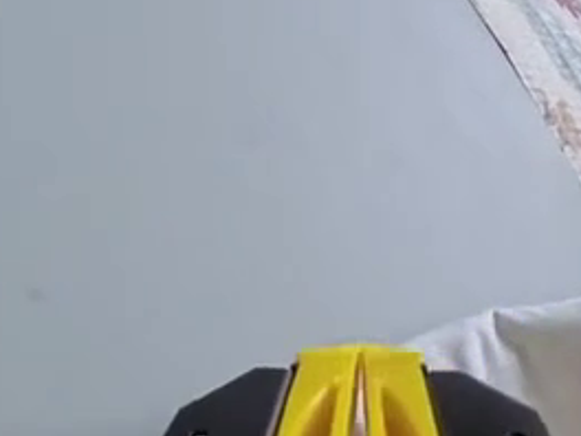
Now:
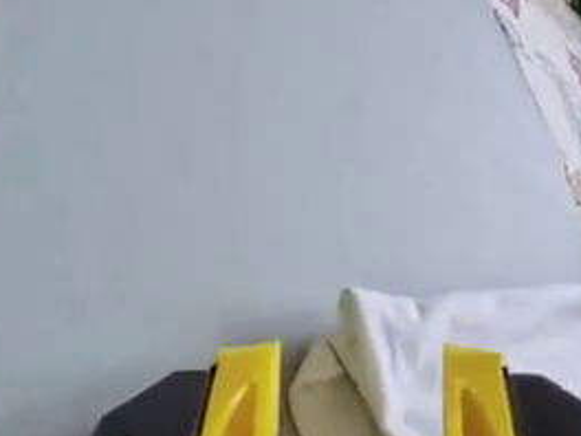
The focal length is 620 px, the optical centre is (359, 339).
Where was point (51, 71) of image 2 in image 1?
out of view
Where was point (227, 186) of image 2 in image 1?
[92, 297]
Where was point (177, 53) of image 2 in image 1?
[12, 150]
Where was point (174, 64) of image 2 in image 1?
[10, 165]
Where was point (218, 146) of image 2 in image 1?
[76, 250]
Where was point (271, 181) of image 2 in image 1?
[148, 270]
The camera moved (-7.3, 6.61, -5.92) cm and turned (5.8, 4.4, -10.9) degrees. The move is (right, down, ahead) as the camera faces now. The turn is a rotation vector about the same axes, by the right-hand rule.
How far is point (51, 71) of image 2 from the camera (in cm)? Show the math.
Same point in image 1: out of view, so can't triangulate
Depth by eye: about 27.1 cm
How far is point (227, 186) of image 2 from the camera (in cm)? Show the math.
Same point in image 1: (92, 297)
Lens distortion: too large to triangulate
Depth by eye: about 33.1 cm
